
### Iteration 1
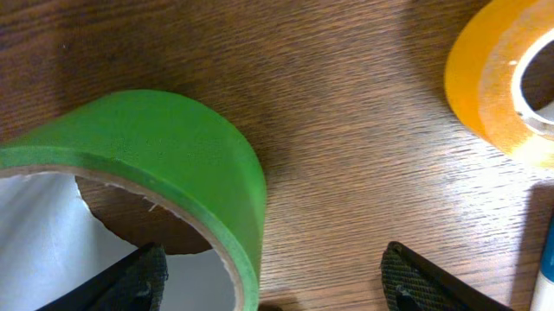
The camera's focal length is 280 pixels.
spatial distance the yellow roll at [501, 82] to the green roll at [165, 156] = 0.09 m

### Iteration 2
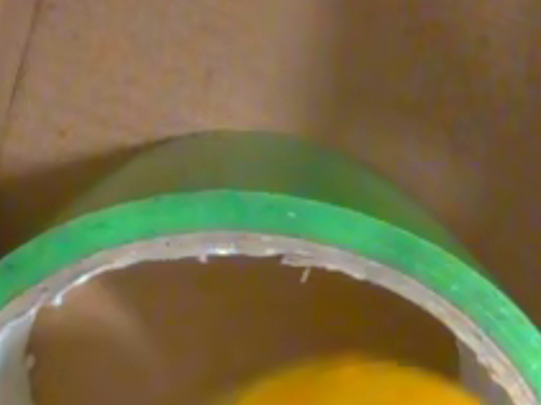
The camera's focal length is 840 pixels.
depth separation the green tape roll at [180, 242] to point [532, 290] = 0.06 m

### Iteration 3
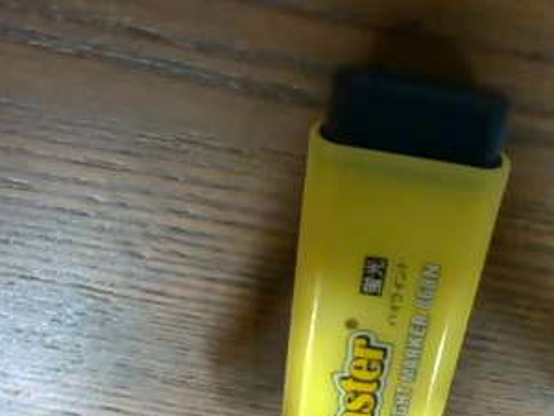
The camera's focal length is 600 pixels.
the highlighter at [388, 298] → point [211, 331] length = 0.04 m
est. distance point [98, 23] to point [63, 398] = 0.07 m
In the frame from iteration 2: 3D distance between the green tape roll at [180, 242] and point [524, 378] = 0.04 m
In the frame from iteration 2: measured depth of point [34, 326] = 0.14 m

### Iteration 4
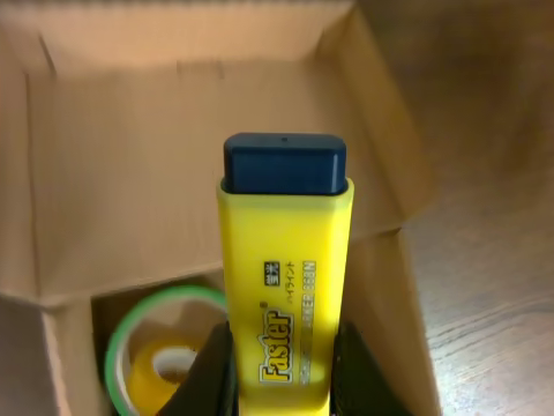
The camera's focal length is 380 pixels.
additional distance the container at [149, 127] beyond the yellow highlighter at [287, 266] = 0.14 m
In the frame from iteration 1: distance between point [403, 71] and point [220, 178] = 0.07 m
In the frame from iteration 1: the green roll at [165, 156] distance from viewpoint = 0.07 m
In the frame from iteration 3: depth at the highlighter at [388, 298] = 0.08 m
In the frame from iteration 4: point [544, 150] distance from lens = 0.38 m
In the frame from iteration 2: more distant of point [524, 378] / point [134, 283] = Point [134, 283]
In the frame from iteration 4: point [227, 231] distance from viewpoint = 0.07 m
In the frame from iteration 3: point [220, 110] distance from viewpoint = 0.09 m
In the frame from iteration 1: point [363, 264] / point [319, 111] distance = 0.08 m
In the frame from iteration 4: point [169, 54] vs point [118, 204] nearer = Point [118, 204]
